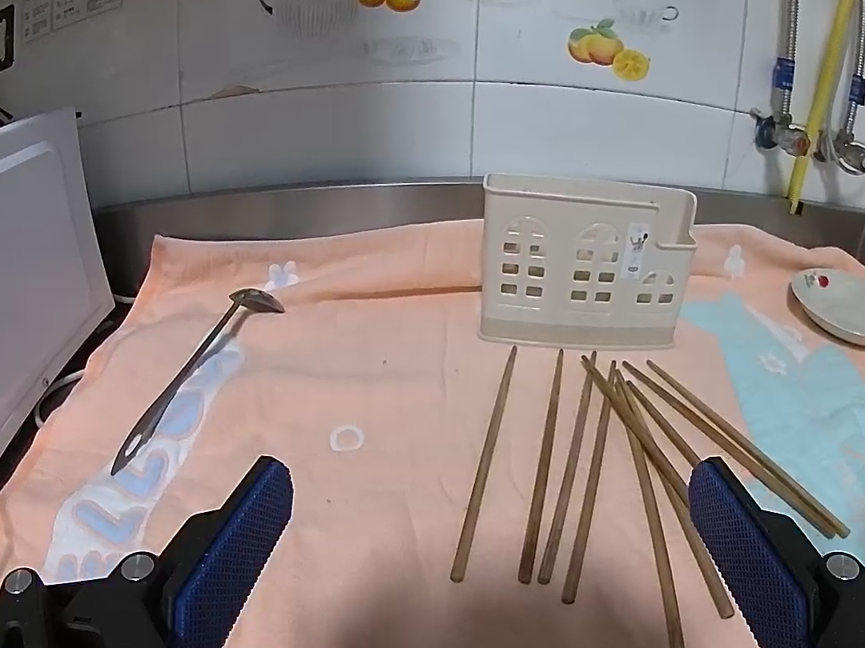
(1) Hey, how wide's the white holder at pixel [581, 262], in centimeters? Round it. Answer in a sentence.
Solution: The white holder at pixel [581, 262] is approximately 19 centimeters in width.
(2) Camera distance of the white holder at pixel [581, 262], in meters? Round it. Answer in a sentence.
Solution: The white holder at pixel [581, 262] is at a depth of 0.41 meters.
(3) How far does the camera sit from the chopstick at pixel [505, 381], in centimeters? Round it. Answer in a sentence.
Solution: From where the picture was taken, the chopstick at pixel [505, 381] is about 40 centimeters away.
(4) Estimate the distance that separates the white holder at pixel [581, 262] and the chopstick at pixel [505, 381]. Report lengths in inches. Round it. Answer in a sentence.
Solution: As the crow flies, the white holder at pixel [581, 262] to the chopstick at pixel [505, 381] is 5 inches.
